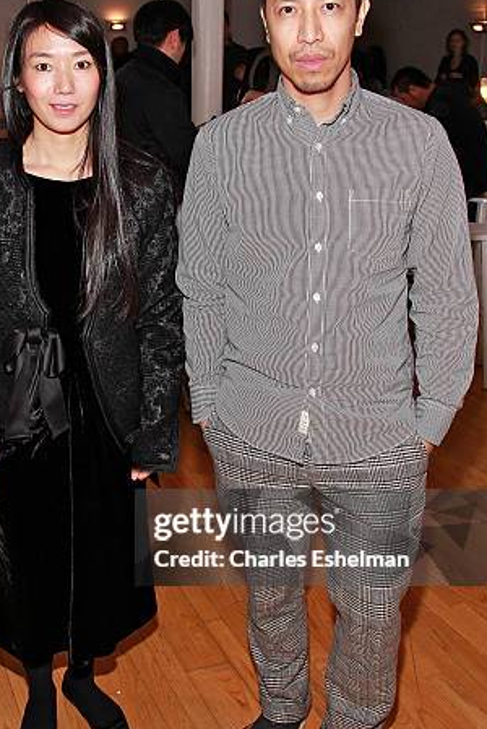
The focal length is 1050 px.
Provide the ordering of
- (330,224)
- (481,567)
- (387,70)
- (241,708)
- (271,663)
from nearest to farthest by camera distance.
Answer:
1. (330,224)
2. (271,663)
3. (241,708)
4. (481,567)
5. (387,70)

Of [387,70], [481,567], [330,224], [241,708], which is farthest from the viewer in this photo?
[387,70]

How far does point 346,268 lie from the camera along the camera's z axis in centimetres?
176

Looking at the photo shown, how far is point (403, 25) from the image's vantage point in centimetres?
1534

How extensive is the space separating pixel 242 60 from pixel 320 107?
271 inches

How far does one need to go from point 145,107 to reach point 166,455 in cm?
213

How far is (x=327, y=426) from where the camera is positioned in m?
1.81

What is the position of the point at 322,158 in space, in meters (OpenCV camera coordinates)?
(0.13, -0.34, 1.75)

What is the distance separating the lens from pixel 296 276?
5.84 feet

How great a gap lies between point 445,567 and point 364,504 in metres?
1.47

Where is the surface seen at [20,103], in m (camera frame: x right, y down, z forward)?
(-0.42, -0.49, 1.95)

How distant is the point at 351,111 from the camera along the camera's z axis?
176 centimetres

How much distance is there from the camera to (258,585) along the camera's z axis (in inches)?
80.5

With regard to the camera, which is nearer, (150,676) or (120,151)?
(120,151)

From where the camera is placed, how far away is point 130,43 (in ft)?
33.5

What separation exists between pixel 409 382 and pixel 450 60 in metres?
11.4

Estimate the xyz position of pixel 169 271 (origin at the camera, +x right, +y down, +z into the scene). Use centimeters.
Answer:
(-14, -18, 202)

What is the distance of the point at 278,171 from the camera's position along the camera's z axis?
1.78 metres

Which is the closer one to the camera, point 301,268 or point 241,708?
point 301,268

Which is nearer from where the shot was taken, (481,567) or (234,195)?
(234,195)

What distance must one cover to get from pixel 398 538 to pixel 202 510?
1.79 meters

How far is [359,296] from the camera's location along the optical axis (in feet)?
5.83

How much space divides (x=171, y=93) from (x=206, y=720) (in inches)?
93.9
